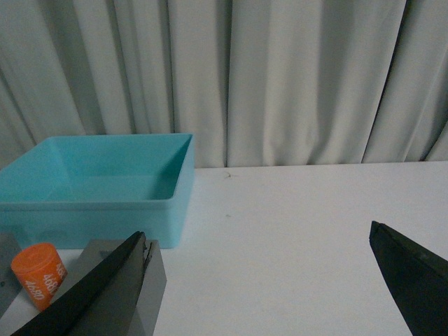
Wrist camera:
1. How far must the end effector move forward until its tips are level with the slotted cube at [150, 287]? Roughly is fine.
~14 cm
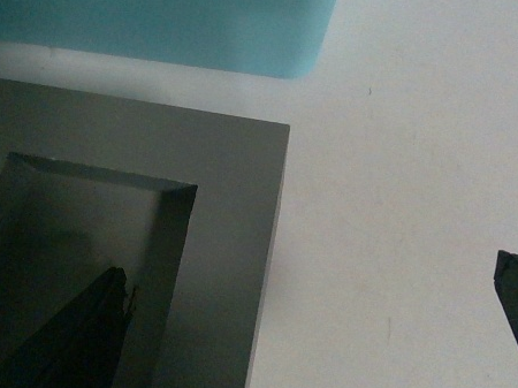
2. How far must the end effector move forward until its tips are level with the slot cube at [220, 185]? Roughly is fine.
~2 cm
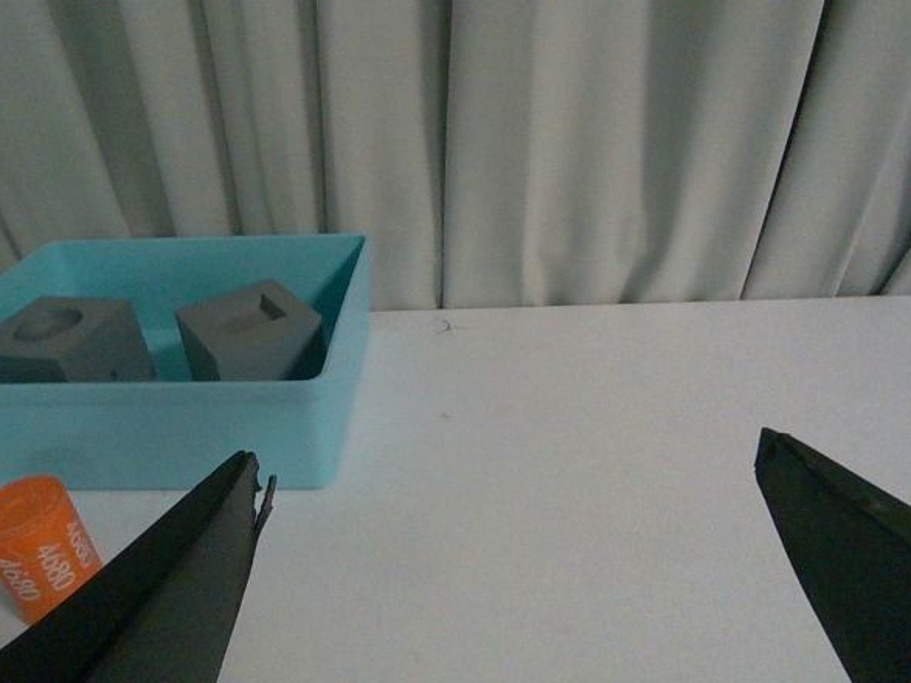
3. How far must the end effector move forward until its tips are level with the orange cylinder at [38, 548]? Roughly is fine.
~15 cm
